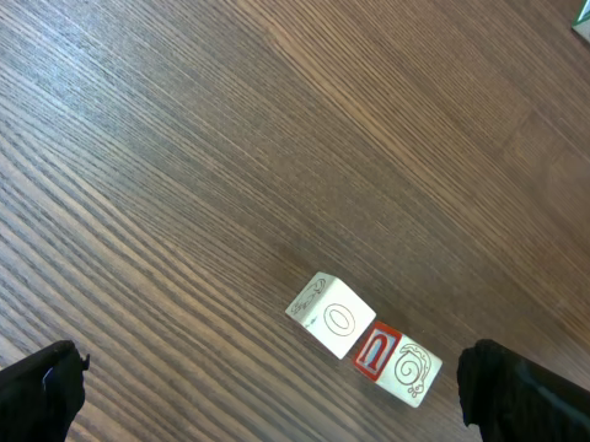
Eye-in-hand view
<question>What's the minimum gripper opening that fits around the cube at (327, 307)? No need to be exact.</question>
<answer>4 cm.</answer>
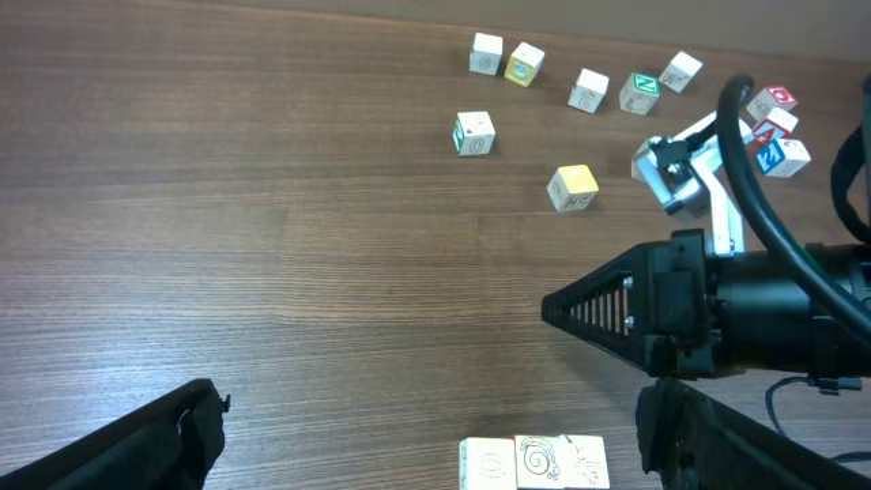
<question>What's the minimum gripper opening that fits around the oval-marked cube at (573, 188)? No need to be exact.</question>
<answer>4 cm.</answer>
